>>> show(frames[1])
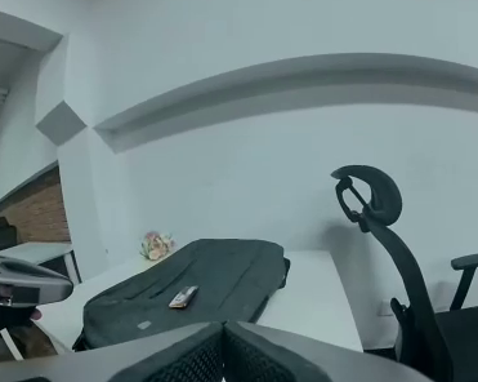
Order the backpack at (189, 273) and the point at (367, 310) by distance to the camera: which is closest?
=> The backpack at (189, 273)
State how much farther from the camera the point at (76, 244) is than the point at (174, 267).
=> 54.7cm
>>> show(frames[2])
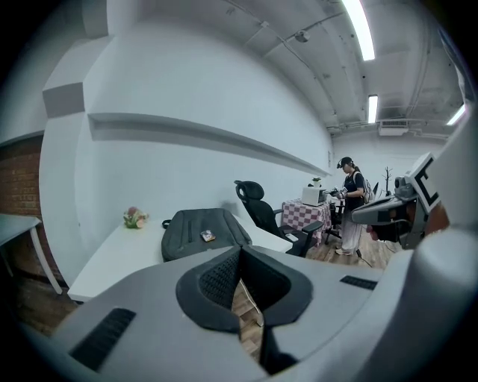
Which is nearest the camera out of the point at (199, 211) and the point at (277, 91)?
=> The point at (199, 211)
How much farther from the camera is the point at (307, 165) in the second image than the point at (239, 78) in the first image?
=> 141.5cm
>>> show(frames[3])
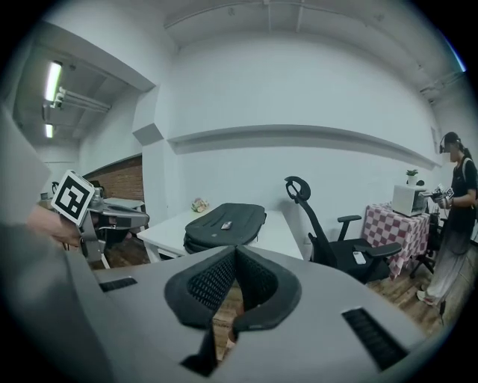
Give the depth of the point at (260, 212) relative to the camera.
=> 61.4cm
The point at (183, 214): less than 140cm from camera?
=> Yes
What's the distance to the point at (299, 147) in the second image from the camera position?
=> 175.1cm
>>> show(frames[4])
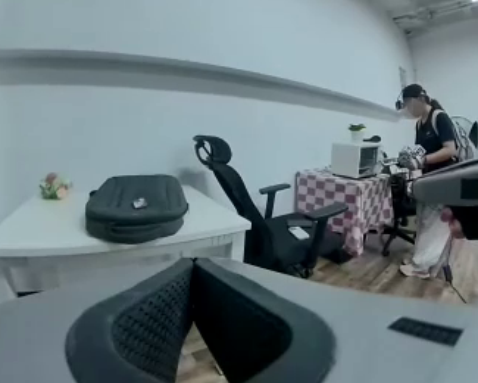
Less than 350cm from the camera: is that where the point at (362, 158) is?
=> Yes
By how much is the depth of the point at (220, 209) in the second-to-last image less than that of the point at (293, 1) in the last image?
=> 76.1cm
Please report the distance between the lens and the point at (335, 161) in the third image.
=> 90.7cm
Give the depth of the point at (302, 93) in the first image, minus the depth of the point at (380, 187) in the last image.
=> -94.6cm
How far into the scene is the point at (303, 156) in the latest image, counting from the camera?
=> 205.2cm
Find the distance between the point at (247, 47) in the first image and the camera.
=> 71.7cm
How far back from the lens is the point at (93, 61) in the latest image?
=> 91.5cm
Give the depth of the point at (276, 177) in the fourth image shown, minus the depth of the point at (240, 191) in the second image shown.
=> 95.9cm
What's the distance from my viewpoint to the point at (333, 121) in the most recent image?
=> 225.3cm
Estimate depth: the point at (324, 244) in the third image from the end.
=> 164.6cm
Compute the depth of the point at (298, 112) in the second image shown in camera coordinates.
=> 172.5cm
